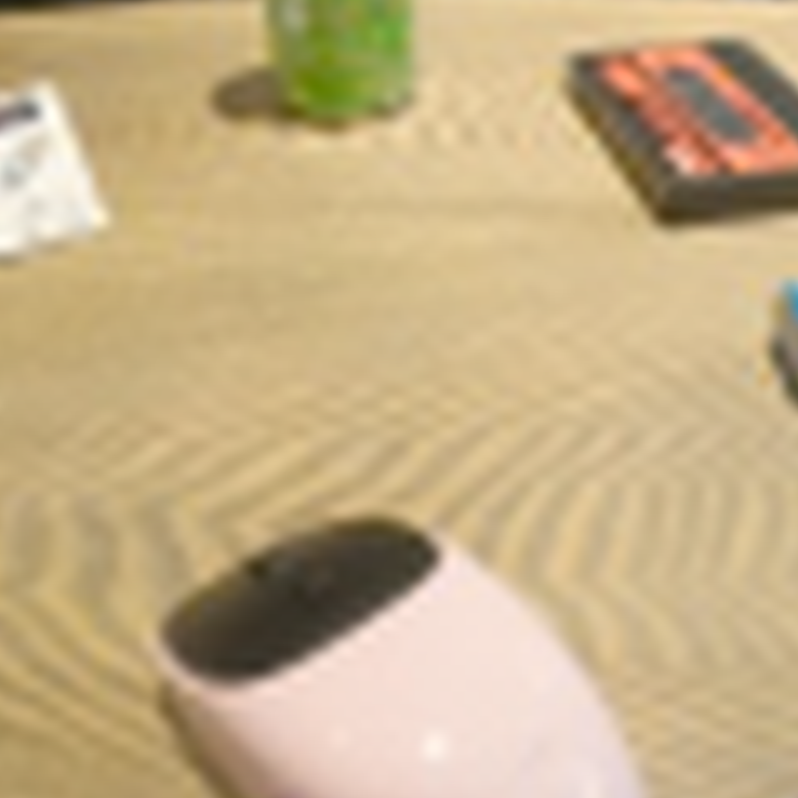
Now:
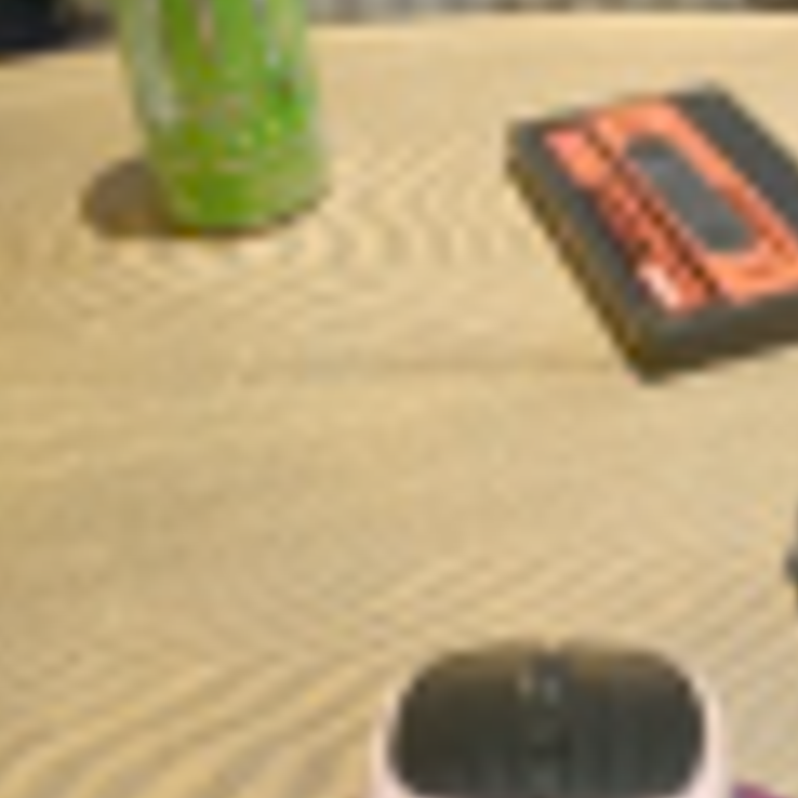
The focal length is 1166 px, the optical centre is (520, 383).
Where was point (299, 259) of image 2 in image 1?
[392, 140]
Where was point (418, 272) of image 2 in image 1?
[488, 152]
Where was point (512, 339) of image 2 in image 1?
[561, 199]
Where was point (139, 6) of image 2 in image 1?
out of view
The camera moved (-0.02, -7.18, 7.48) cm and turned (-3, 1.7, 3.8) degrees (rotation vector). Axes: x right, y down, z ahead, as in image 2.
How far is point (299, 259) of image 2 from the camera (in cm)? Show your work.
Same point in image 1: (392, 140)
Lens distortion: small
Without the rotation = (392, 140) rotated by (3, -1.7, -3.8) degrees = (337, 85)
Parallax in y = 85 − 259 = -174 px
Pixels from centre = 85 − 383 = -298 px
Depth = (focal length × move down − pixels from centre × move ahead) ÷ parallax = (1166 × (-7.18) − (-298) × 7.48) ÷ (-174) = (-8371.88 − (-2229.04)) ÷ (-174) = -6142.84 ÷ (-174) = 35.3 cm
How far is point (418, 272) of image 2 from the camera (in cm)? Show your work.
Same point in image 1: (488, 152)
Lens distortion: small
Without the rotation = (488, 152) rotated by (3, -1.7, -3.8) degrees = (435, 91)
Parallax in y = 91 − 272 = -181 px
Pixels from centre = 91 − 383 = -292 px
Depth = (focal length × move down − pixels from centre × move ahead) ÷ parallax = (1166 × (-7.18) − (-292) × 7.48) ÷ (-181) = (-8371.88 − (-2184.16)) ÷ (-181) = -6187.72 ÷ (-181) = 34.2 cm
